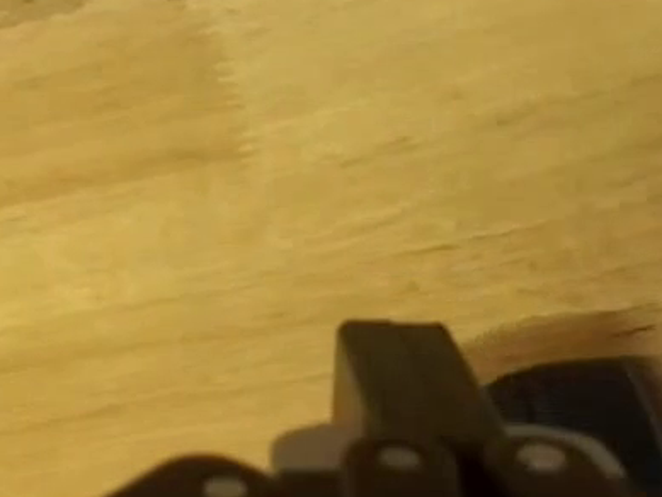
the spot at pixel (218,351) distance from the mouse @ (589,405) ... 99 mm
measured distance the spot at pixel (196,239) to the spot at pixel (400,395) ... 199 mm
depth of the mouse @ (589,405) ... 327 mm
